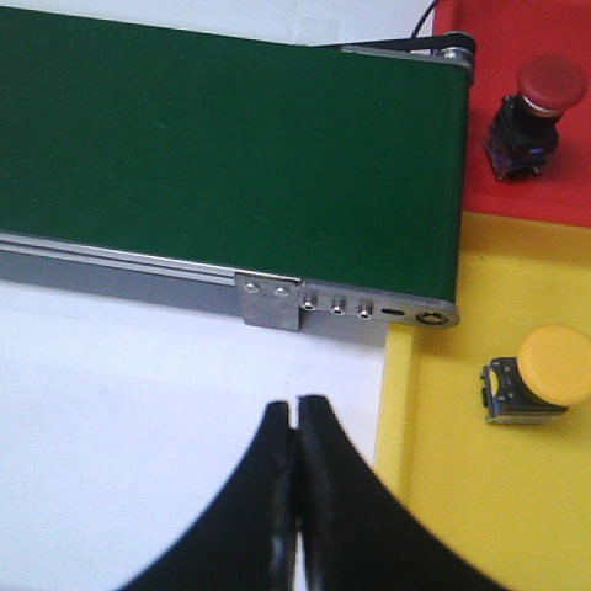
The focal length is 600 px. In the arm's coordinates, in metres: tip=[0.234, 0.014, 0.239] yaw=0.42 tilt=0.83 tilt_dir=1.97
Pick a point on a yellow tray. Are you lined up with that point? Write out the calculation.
Yellow tray: pixel (570, 504)
Going straight down, the gripper lands at: (302, 540)
Offset right in the image ~ 0.142 m
Offset up in the image ~ 0.016 m
Image right, in the arm's axes = (cos(yaw), sin(yaw)) = (cos(0.42), sin(0.42)) = (0.913, 0.408)
Image up, in the arm's axes = (-sin(yaw), cos(yaw)) = (-0.408, 0.913)
Move = offset right * image right + offset up * image up = 0.142 * (0.913, 0.408) + 0.016 * (-0.408, 0.913) = (0.123, 0.073) m
Target = tip + move = (0.234, 0.014) + (0.123, 0.073) = (0.357, 0.087) m
Distance to move = sqrt(0.123**2 + 0.073**2) = 0.143 m
Lined up (within 0.02 m)? 0.143 >= 0.02, so no
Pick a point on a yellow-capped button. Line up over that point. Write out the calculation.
Yellow-capped button: pixel (559, 362)
Going straight down, the gripper lands at: (302, 540)
Offset right in the image ~ 0.117 m
Offset up in the image ~ 0.066 m
Image right, in the arm's axes = (cos(yaw), sin(yaw)) = (cos(0.42), sin(0.42)) = (0.913, 0.408)
Image up, in the arm's axes = (-sin(yaw), cos(yaw)) = (-0.408, 0.913)
Move = offset right * image right + offset up * image up = 0.117 * (0.913, 0.408) + 0.066 * (-0.408, 0.913) = (0.080, 0.108) m
Target = tip + move = (0.234, 0.014) + (0.080, 0.108) = (0.314, 0.122) m
Distance to move = sqrt(0.080**2 + 0.108**2) = 0.134 m
Already lined up (within 0.02 m)? 0.134 >= 0.02, so no
